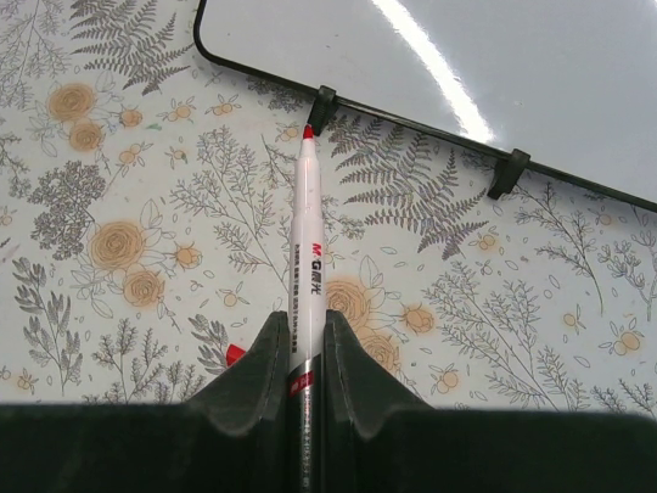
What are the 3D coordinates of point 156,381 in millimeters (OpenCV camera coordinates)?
(-115, 90, 313)

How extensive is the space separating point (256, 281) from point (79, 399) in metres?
0.141

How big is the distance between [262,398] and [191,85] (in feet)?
1.275

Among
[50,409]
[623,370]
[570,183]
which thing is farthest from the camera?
[570,183]

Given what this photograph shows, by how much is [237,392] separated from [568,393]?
30.4cm

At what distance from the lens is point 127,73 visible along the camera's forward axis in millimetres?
417

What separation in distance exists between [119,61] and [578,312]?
42.8 cm

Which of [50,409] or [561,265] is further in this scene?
[561,265]

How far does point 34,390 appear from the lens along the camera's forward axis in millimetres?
309

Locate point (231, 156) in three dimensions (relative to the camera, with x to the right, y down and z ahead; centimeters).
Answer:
(-7.8, -7.2, 38.5)

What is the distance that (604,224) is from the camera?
0.368 meters

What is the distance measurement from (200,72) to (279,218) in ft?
0.527

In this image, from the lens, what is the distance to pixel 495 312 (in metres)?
0.338

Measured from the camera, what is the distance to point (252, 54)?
1.268ft

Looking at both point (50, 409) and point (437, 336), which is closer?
point (50, 409)

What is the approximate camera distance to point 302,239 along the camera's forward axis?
134 mm

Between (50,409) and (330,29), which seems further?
(330,29)

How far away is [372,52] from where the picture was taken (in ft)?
1.201

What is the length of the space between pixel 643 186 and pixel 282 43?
0.285 metres

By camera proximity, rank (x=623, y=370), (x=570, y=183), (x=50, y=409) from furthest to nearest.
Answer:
(x=570, y=183) → (x=623, y=370) → (x=50, y=409)

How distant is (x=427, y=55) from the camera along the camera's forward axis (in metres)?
0.358

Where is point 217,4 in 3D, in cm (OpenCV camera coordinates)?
(-9.0, -19.6, 38.8)

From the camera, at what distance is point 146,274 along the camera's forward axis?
34.3 centimetres
